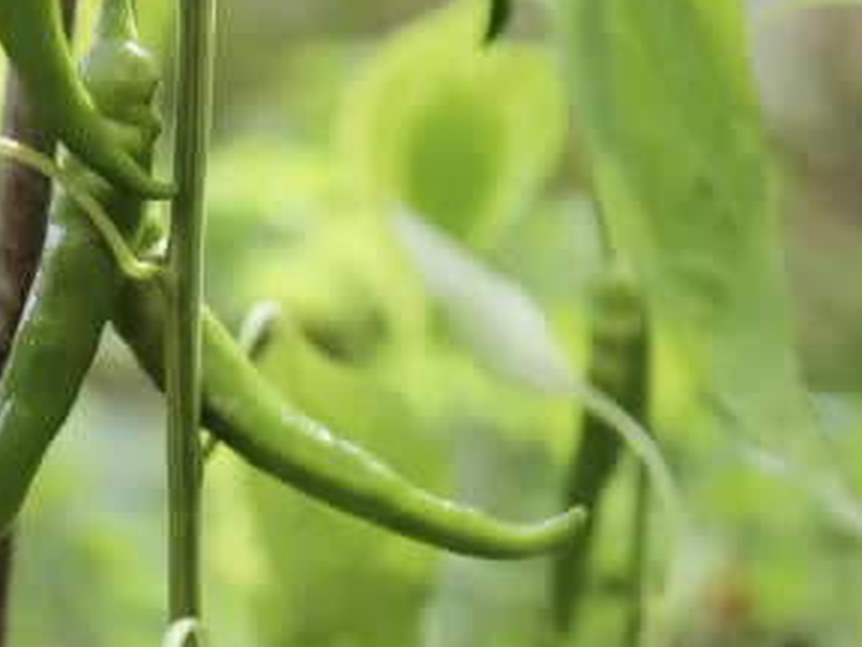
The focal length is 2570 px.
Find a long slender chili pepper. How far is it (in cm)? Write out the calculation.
Position in the image: (324, 450)
Edges: (115, 319), (540, 552)
Size in the image = √((540 − 115)² + (552 − 319)²) = 485 px
Physical size ≈ 6.3 cm
Distance from the camera = focal length × physical size ÷ size in the image = 2570 × 6.3 ÷ 485 = 33.4 cm
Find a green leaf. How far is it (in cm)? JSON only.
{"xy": [339, 558], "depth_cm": 42.5}
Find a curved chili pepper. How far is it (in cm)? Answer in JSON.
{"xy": [22, 381], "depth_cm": 33.0}
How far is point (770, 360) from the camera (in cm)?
33.3
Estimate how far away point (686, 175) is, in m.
0.332
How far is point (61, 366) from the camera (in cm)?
33.1
